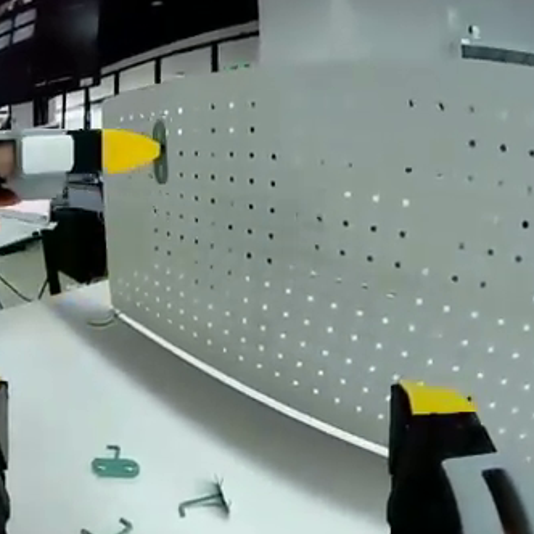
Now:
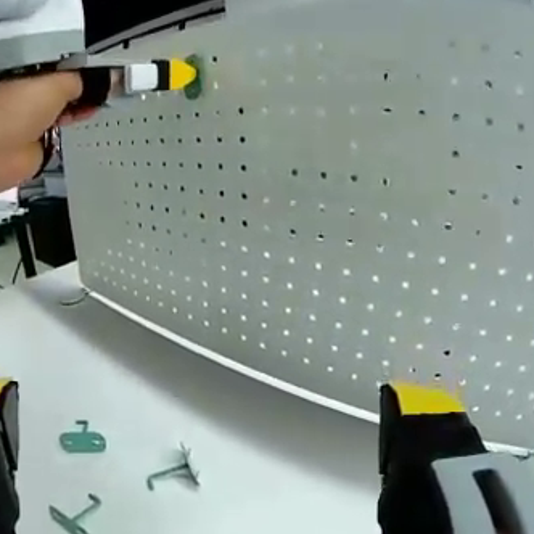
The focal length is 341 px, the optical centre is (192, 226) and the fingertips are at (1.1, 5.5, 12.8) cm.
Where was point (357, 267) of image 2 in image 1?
[370, 310]
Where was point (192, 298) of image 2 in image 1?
[213, 325]
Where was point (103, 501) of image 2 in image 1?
[135, 525]
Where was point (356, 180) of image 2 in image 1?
[374, 230]
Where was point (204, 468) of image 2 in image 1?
[235, 499]
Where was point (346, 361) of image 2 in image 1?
[352, 393]
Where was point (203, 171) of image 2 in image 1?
[233, 207]
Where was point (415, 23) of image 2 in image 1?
[429, 88]
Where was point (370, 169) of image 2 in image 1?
[386, 220]
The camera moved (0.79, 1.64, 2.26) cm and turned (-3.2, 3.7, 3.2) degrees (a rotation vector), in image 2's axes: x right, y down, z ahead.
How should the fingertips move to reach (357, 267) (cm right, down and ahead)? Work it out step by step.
In image 1: (370, 310)
Lens distortion: too large to triangulate
Depth ≈ 25.1 cm
Right of the camera ≈ 13.3 cm
Down from the camera ≈ 3.3 cm
From the fingertips = (right, down, depth) − fingertips = (13.3, 3.3, 25.1) − (1.1, 5.5, 12.8) = (12.2, -2.2, 12.3) cm
Is that point where the fingertips would close? no
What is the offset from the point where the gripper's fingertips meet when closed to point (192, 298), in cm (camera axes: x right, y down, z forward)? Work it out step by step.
In image 1: (213, 325)
Lens distortion: small
Corrected for the turn = (213, 325) rotated by (3.2, -3.7, -3.2) degrees = (196, 304)
Shift in y = 304 − 298 = 6 px, too small to triangulate
Depth ≈ 39.3 cm
Right of the camera = (x − centre x) × depth / focal length = (192 − 192) × 39.3 / 341 = 0.0 cm
Down from the camera = (y − centre y) × depth / focal length = (298 − 226) × 39.3 / 341 = 8.3 cm
From the fingertips = (right, down, depth) − fingertips = (0.0, 8.3, 39.3) − (1.1, 5.5, 12.8) = (-1.1, 2.8, 26.5) cm
Is that point where the fingertips would close? no
